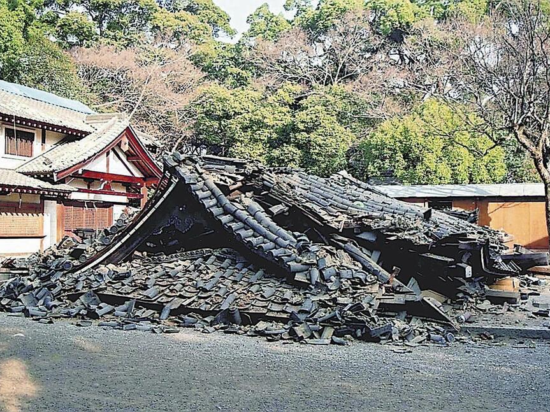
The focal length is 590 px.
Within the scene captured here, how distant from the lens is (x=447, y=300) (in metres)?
9.78

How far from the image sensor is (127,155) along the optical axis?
22660 millimetres

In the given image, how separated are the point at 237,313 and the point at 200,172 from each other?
3327mm

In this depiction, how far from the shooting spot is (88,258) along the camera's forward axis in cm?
1051

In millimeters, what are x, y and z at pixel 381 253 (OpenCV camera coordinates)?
(1750, 786, 9720)

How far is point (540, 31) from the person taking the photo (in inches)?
676

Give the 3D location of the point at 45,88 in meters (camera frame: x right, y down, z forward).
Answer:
(-10.13, -5.18, 26.03)

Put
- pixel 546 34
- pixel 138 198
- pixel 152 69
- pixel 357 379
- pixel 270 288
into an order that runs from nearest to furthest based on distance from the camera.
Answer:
pixel 357 379 < pixel 270 288 < pixel 546 34 < pixel 138 198 < pixel 152 69

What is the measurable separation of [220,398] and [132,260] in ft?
21.1

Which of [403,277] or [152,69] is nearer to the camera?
[403,277]

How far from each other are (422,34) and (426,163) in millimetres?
5712

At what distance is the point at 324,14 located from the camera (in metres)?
34.6

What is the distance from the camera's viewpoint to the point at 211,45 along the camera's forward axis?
35.3 metres

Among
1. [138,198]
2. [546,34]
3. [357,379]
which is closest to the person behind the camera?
[357,379]

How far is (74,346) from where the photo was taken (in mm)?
6493

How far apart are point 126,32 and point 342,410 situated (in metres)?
33.4

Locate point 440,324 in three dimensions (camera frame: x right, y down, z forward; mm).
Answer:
(2254, 1612, 8042)

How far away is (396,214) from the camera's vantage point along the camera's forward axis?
1113 centimetres

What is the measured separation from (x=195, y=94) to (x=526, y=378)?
26.6 metres

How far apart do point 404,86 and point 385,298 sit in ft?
77.2

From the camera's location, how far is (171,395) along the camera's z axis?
4.64m

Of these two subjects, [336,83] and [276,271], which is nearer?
[276,271]
